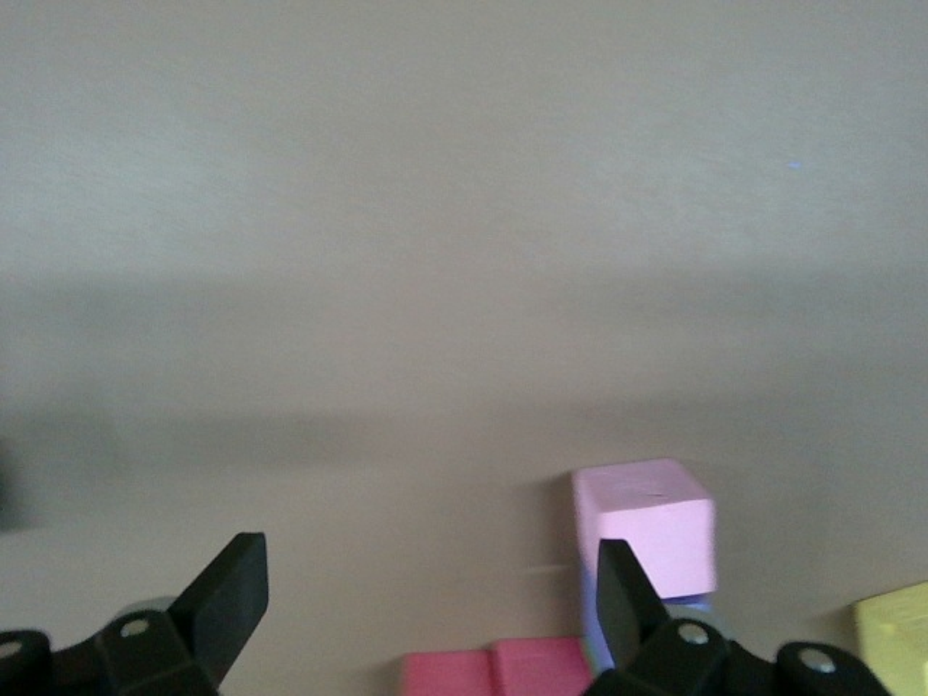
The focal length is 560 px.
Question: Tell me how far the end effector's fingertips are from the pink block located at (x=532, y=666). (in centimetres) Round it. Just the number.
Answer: 25

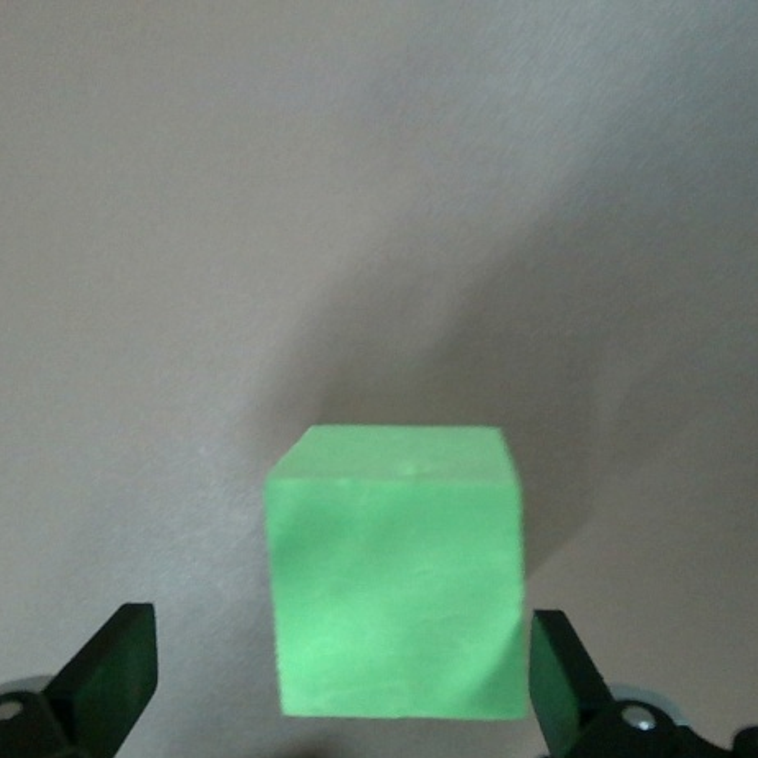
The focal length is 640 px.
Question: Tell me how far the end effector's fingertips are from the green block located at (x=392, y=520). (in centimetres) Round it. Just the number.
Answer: 4

